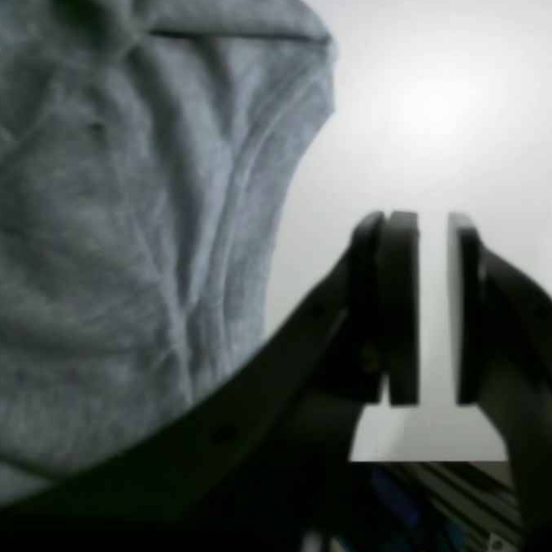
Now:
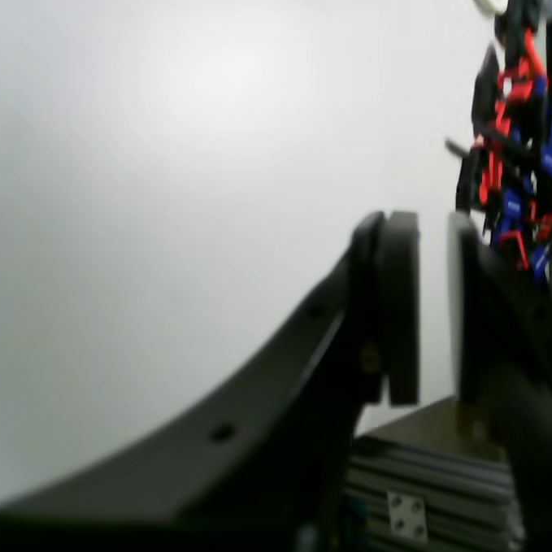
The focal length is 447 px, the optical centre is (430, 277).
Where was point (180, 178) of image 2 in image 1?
[447, 195]
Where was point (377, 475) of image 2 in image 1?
[484, 510]
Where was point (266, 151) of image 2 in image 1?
[507, 188]
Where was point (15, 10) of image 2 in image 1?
[393, 52]
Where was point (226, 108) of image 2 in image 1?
[492, 147]
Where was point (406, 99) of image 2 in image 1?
out of view
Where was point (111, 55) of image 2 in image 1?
[435, 93]
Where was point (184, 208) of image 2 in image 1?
[441, 219]
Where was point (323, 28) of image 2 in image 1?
out of view
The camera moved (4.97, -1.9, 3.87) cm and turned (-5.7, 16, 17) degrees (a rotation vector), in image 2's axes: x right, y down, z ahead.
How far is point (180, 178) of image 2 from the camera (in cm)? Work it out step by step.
In image 1: (447, 195)
Lens distortion: small
Corrected for the turn = (447, 195) rotated by (5.7, -16, -17) degrees = (287, 162)
Disparity in x = 287 - 180 = 107 px
Pixels from centre = 287 - 430 = -143 px
Depth = (focal length * move right - pixels from centre * move ahead) / disparity = (447 * 4.97 - (-143) * 3.87) / 107 = (2221.59 - (-553.41)) / 107 = 2775 / 107 = 25.9 cm
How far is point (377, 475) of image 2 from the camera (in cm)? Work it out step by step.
In image 1: (484, 510)
Lens distortion: small
Corrected for the turn = (484, 510) rotated by (5.7, -16, -17) degrees = (417, 447)
Disparity in x = 417 - 377 = 40 px
Pixels from centre = 417 - 430 = -13 px
Depth = (focal length * move right - pixels from centre * move ahead) / disparity = (447 * 4.97 - (-13) * 3.87) / 40 = (2221.59 - (-50.31)) / 40 = 2271.9 / 40 = 56.8 cm
